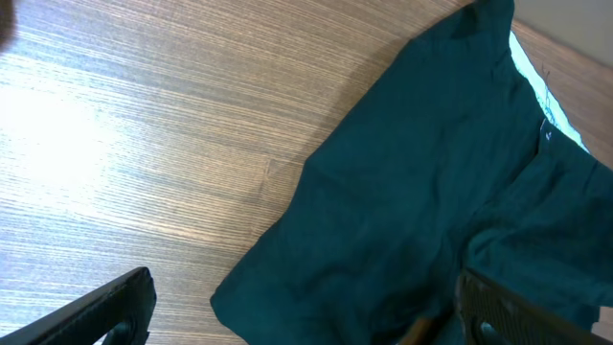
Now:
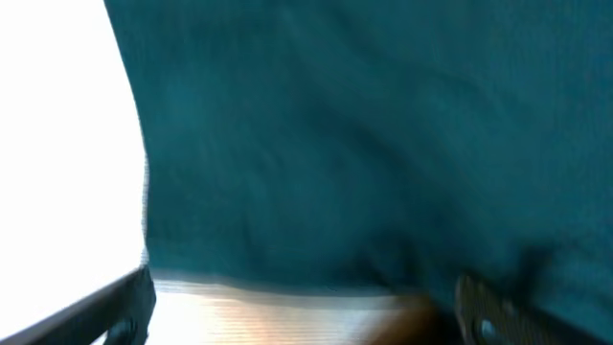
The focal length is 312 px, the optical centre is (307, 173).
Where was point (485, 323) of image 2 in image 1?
on the gripper
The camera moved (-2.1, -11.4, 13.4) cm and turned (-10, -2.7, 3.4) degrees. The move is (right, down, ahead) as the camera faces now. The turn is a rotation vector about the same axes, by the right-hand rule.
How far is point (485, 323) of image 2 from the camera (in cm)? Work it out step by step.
Match in image 1: it moves with the camera, so can't triangulate
Depth by eye: about 8.0 cm
